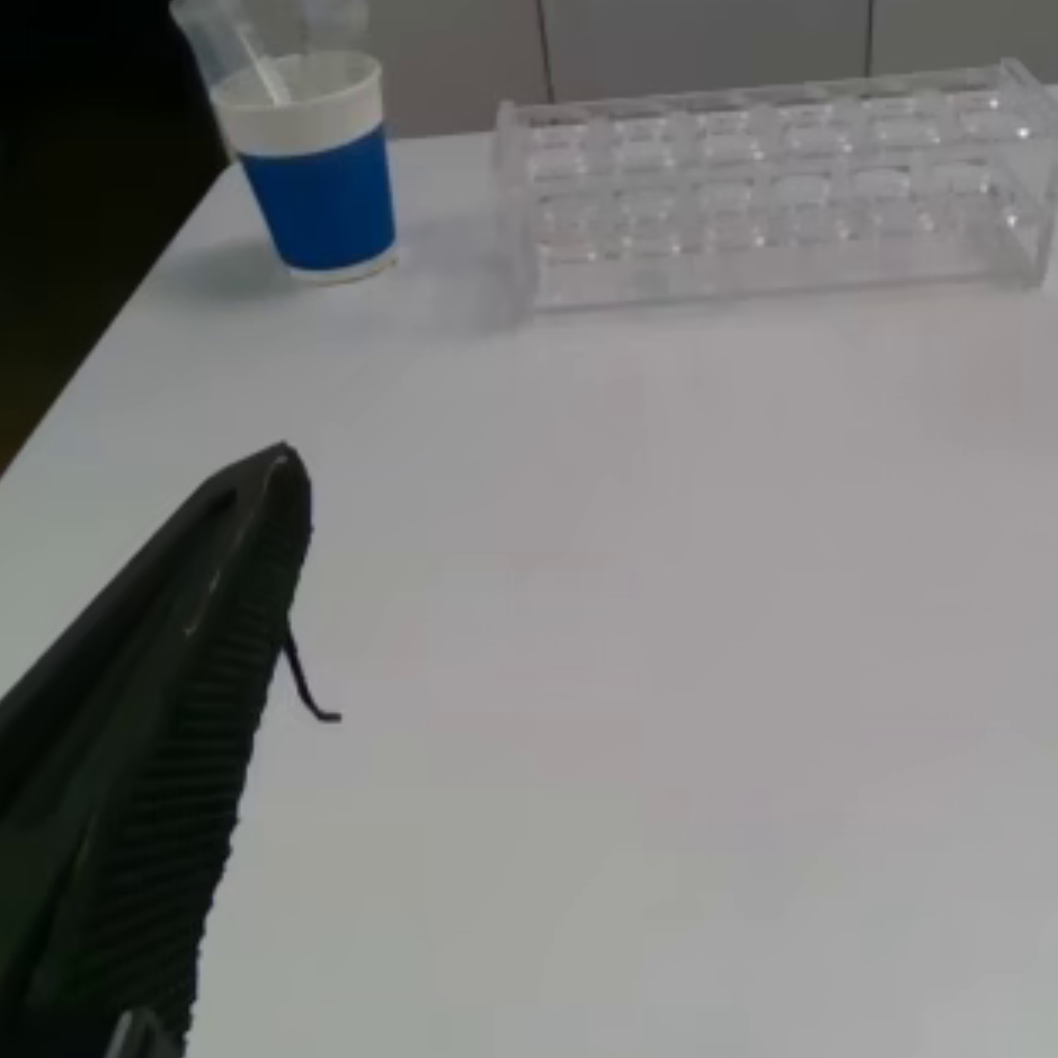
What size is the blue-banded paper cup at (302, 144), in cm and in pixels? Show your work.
Real span: about 11.1 cm
Edges: (294, 54), (316, 283)
Apparent span = sqrt((316 - 294)^2 + (283 - 54)^2) = 230 px
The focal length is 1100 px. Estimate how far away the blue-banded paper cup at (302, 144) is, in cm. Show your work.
Distance from the camera = focal length * real span / apparent span = 1100 * 11.1 / 230 = 53.1 cm
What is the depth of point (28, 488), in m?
0.43
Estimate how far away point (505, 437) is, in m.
0.43
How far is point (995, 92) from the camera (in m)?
0.46
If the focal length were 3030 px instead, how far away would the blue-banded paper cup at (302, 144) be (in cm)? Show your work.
Distance from the camera = focal length * real span / apparent span = 3030 * 11.1 / 230 = 146.2 cm
